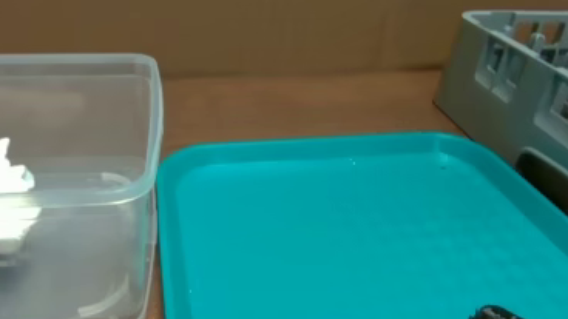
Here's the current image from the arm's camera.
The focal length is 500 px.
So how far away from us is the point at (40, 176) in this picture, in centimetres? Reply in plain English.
From the lens, the point at (40, 176) is about 38.8 centimetres away.

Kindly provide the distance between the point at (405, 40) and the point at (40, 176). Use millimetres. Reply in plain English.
The estimated distance from the point at (40, 176) to the point at (405, 40) is 470 millimetres.

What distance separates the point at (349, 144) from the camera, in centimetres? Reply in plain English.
The point at (349, 144) is at a depth of 47.1 centimetres.

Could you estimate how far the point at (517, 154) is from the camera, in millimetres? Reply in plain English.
The distance from the camera to the point at (517, 154) is 471 millimetres.

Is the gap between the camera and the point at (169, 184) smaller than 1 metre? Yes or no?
Yes.

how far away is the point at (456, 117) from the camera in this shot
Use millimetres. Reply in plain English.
Looking through the camera, the point at (456, 117) is about 559 millimetres away.

